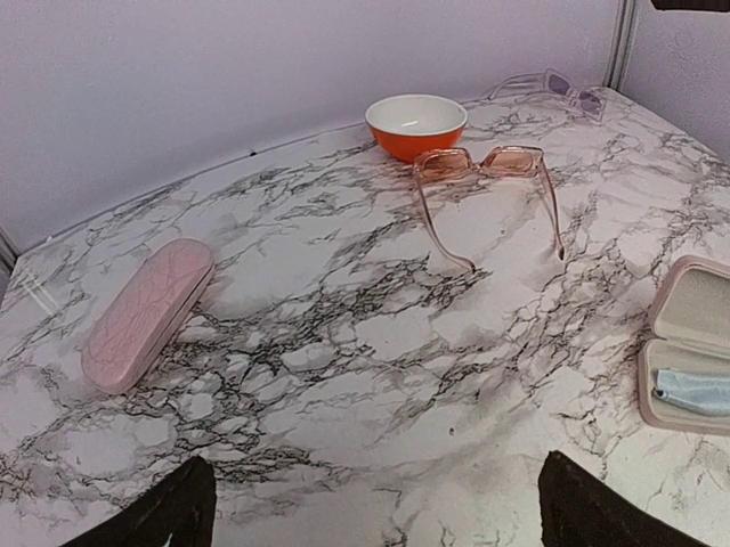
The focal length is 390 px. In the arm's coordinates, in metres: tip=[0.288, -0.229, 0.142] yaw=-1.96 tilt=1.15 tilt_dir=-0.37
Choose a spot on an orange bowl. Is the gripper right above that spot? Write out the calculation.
Orange bowl: at (408, 124)
Going straight down, the gripper lands at: (388, 526)
Error right in the picture ~ 0.040 m
Error up in the picture ~ 0.423 m
Picture right, in the arm's axes = (cos(yaw), sin(yaw)) = (cos(-1.96), sin(-1.96)) = (-0.379, -0.925)
Picture up, in the arm's axes = (-sin(yaw), cos(yaw)) = (0.925, -0.379)
Move = error right * picture right + error up * picture up = 0.040 * (-0.379, -0.925) + 0.423 * (0.925, -0.379) = (0.376, -0.197) m
New position = tip + move = (0.288, -0.229) + (0.376, -0.197) = (0.664, -0.426) m
Distance to move = sqrt(0.376**2 + (-0.197)**2) = 0.424 m
Lined up (within 0.02 m)? 0.424 >= 0.02, so no
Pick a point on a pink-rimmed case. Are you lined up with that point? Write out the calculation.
Pink-rimmed case: at (690, 308)
Going straight down, the gripper lands at: (388, 526)
Error right in the picture ~ 0.232 m
Error up in the picture ~ 0.108 m
Picture right, in the arm's axes = (cos(yaw), sin(yaw)) = (cos(-1.96), sin(-1.96)) = (-0.379, -0.925)
Picture up, in the arm's axes = (-sin(yaw), cos(yaw)) = (0.925, -0.379)
Move = error right * picture right + error up * picture up = 0.232 * (-0.379, -0.925) + 0.108 * (0.925, -0.379) = (0.012, -0.256) m
New position = tip + move = (0.288, -0.229) + (0.012, -0.256) = (0.300, -0.485) m
Distance to move = sqrt(0.012**2 + (-0.256)**2) = 0.256 m
Lined up (within 0.02 m)? 0.256 >= 0.02, so no
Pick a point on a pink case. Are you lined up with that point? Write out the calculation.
Pink case: at (151, 308)
Going straight down, the gripper lands at: (388, 526)
Error right in the picture ~ -0.185 m
Error up in the picture ~ 0.145 m
Picture right, in the arm's axes = (cos(yaw), sin(yaw)) = (cos(-1.96), sin(-1.96)) = (-0.379, -0.925)
Picture up, in the arm's axes = (-sin(yaw), cos(yaw)) = (0.925, -0.379)
Move = error right * picture right + error up * picture up = -0.185 * (-0.379, -0.925) + 0.145 * (0.925, -0.379) = (0.204, 0.116) m
New position = tip + move = (0.288, -0.229) + (0.204, 0.116) = (0.492, -0.113) m
Distance to move = sqrt(0.204**2 + 0.116**2) = 0.235 m
Lined up (within 0.02 m)? 0.235 >= 0.02, so no
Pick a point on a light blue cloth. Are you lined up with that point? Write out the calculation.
Light blue cloth: at (700, 393)
Going straight down, the gripper lands at: (388, 526)
Error right in the picture ~ 0.235 m
Error up in the picture ~ 0.051 m
Picture right, in the arm's axes = (cos(yaw), sin(yaw)) = (cos(-1.96), sin(-1.96)) = (-0.379, -0.925)
Picture up, in the arm's axes = (-sin(yaw), cos(yaw)) = (0.925, -0.379)
Move = error right * picture right + error up * picture up = 0.235 * (-0.379, -0.925) + 0.051 * (0.925, -0.379) = (-0.042, -0.237) m
New position = tip + move = (0.288, -0.229) + (-0.042, -0.237) = (0.246, -0.466) m
Distance to move = sqrt((-0.042)**2 + (-0.237)**2) = 0.241 m
Lined up (within 0.02 m)? 0.241 >= 0.02, so no
